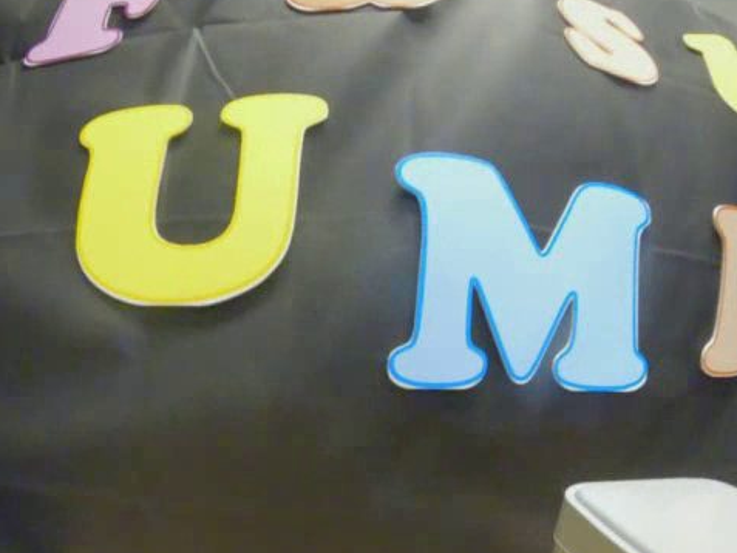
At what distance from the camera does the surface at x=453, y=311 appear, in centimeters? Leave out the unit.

59.1

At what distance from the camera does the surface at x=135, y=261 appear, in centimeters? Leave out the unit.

57.1

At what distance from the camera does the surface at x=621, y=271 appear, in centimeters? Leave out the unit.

62.3

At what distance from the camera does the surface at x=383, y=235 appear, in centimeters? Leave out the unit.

60.4

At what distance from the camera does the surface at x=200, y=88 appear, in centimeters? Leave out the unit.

62.7

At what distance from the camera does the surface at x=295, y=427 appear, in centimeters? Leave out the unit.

55.7

